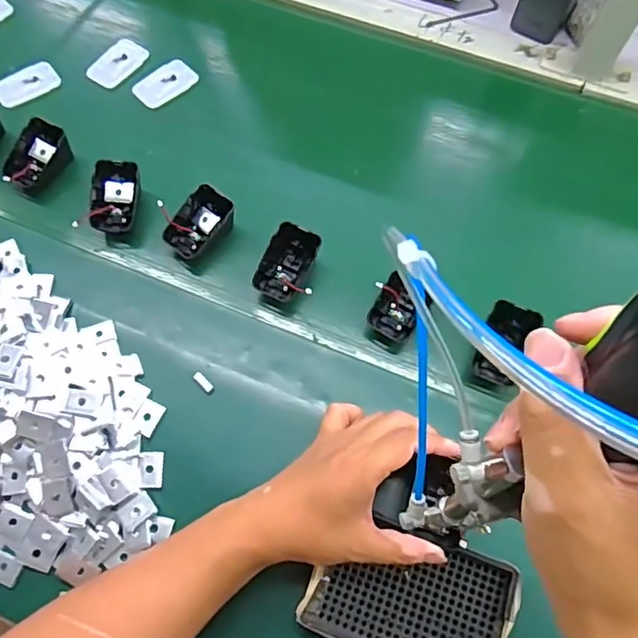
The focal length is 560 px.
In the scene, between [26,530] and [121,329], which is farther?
[121,329]

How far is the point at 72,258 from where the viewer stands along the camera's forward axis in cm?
53.0

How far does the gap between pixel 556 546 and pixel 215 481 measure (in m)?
0.297

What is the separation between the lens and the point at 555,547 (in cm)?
21.7

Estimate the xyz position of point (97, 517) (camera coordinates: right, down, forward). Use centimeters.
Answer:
(-17.3, 15.4, 42.7)

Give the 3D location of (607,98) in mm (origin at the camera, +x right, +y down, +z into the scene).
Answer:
(320, -245, 640)

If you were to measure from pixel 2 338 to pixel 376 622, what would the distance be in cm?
37.0

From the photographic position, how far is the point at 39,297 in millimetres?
496

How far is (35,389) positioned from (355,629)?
0.304m

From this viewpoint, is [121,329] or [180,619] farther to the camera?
[121,329]

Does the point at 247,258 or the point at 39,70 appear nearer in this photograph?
the point at 247,258

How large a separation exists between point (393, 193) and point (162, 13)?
1.356ft

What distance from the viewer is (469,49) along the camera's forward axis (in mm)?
673

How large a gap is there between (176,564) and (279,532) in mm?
70

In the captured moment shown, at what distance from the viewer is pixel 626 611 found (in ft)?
0.727

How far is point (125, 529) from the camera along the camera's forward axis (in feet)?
1.402

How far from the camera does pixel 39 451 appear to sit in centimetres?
42.9

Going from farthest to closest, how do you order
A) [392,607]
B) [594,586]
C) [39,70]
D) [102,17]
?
[102,17] → [39,70] → [392,607] → [594,586]

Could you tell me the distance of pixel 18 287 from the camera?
0.494 meters

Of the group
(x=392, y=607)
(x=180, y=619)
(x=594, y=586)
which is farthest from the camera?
(x=392, y=607)

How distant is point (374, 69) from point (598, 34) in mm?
280

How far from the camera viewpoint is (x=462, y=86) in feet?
2.498

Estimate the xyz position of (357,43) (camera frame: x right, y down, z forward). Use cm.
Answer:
(5.1, -37.0, 76.1)
